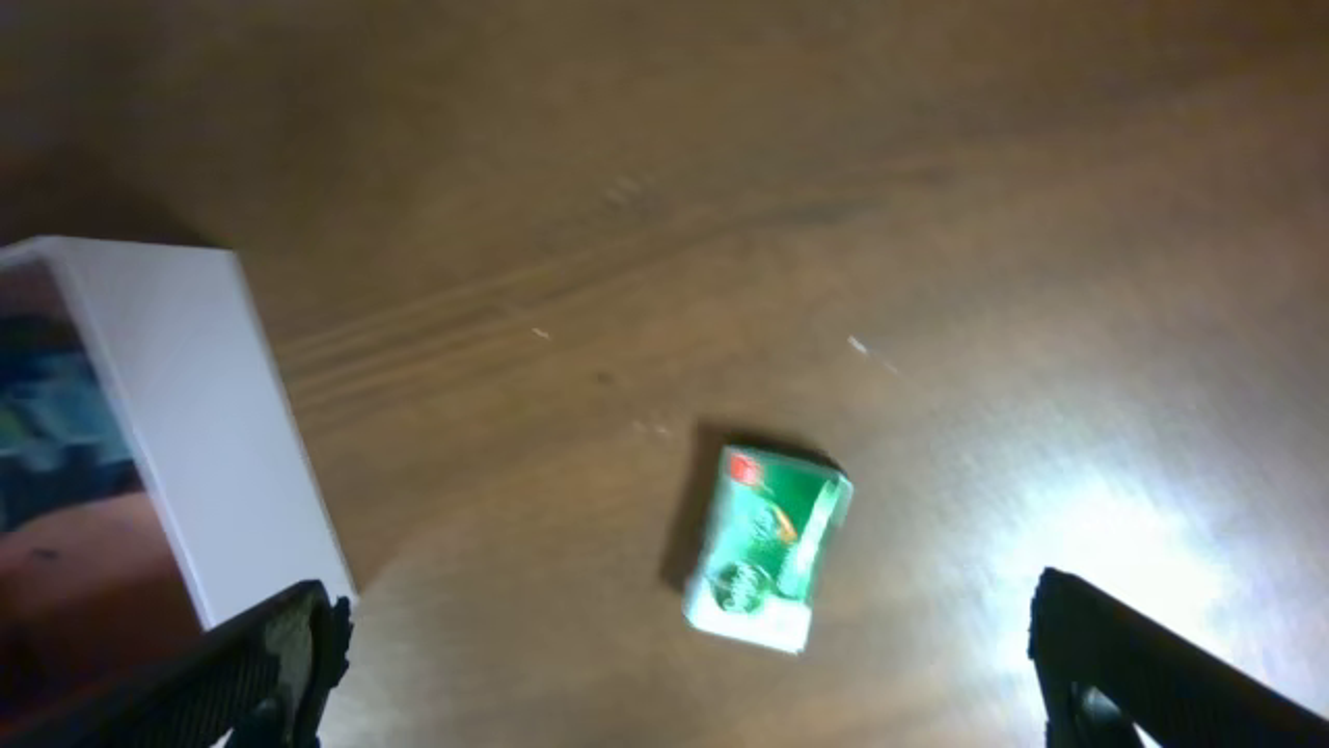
Grasp planning: width of the green packet?
Options: 31 millimeters | 51 millimeters
=> 51 millimeters
The green packet — real length?
Options: 175 millimeters | 87 millimeters | 351 millimeters
=> 87 millimeters
